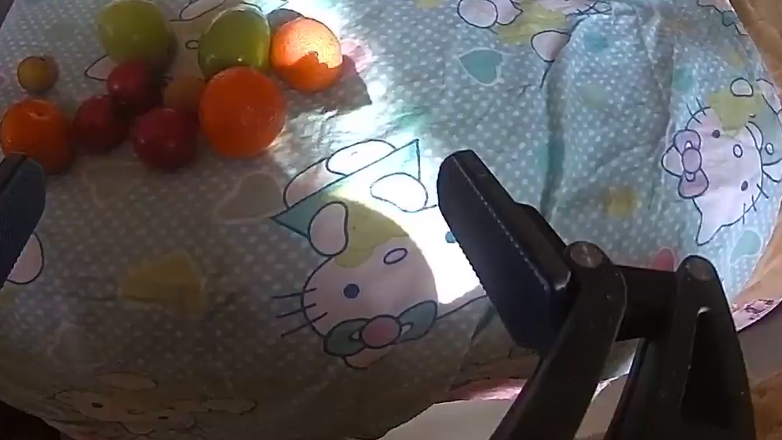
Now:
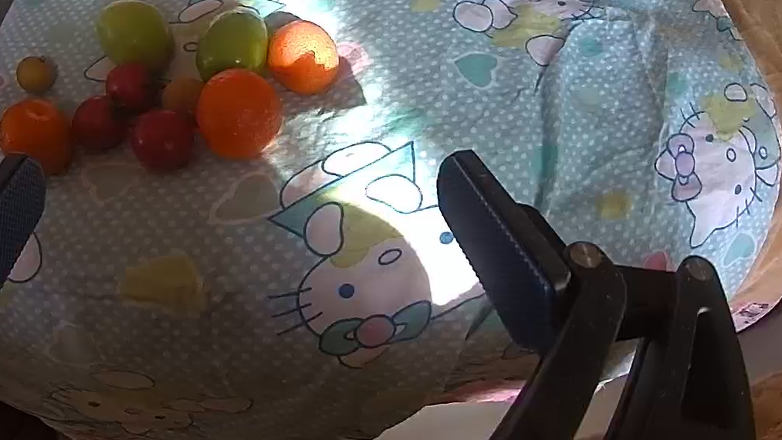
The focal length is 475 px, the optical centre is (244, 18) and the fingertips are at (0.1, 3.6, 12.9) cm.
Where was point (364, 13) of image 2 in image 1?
[368, 9]
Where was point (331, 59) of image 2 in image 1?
[334, 57]
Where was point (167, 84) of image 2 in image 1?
[168, 82]
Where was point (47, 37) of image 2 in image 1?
[48, 36]
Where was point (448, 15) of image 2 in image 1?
[453, 10]
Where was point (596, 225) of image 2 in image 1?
[603, 222]
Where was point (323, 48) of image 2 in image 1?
[326, 45]
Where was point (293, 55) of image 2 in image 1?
[296, 53]
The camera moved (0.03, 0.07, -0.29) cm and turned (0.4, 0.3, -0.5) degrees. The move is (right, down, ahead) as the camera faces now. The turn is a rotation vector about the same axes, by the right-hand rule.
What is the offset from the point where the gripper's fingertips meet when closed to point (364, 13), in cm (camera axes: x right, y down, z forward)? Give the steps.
Same point in image 1: (368, 9)
Lens distortion: small
With the camera's turn undone = (368, 9) rotated by (-0.4, -0.3, 0.5) degrees = (365, 13)
Disparity in x = 365 − 364 = 1 px, too small to triangulate
Estimated depth ≈ 28.4 cm
Right of the camera ≈ 7.4 cm
Down from the camera ≈ -0.3 cm
From the fingertips = (right, down, depth) − fingertips = (7.4, -0.3, 28.4) − (0.1, 3.6, 12.9) = (7.3, -3.9, 15.5) cm
Between the fingers? no
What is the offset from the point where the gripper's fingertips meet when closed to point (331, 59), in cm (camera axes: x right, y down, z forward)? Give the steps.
Same point in image 1: (334, 57)
Lens distortion: small
With the camera's turn undone = (334, 57) rotated by (-0.4, -0.3, 0.5) degrees = (331, 61)
Disparity in y = 61 − 59 = 2 px, too small to triangulate
Estimated depth ≈ 24.0 cm
Right of the camera = (x − centre x) × depth / focal length = (331 − 244) × 24.0 / 475 = 4.4 cm
Down from the camera = (y − centre y) × depth / focal length = (59 − 18) × 24.0 / 475 = 2.1 cm
From the fingertips = (right, down, depth) − fingertips = (4.4, 2.1, 24.0) − (0.1, 3.6, 12.9) = (4.3, -1.5, 11.1) cm
Between the fingers? no
